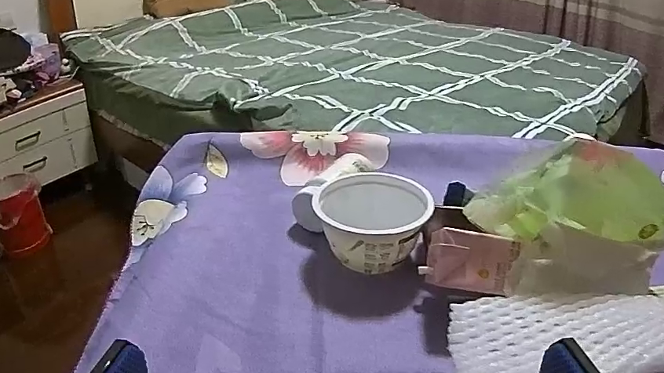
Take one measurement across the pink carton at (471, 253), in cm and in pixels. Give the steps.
Actual size ≈ 4.0 cm
Edges: (465, 292), (475, 232)
Size in the image = sqrt((475 - 465)^2 + (292 - 232)^2) = 61 px
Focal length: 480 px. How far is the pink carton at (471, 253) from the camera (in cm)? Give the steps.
Distance = focal length * actual size / size in the image = 480 * 4.0 / 61 = 31.5 cm
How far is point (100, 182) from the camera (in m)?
1.993
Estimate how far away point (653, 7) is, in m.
2.263
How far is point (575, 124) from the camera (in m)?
1.122
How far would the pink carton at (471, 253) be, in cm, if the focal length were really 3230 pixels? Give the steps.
Distance = focal length * actual size / size in the image = 3230 * 4.0 / 61 = 211.8 cm
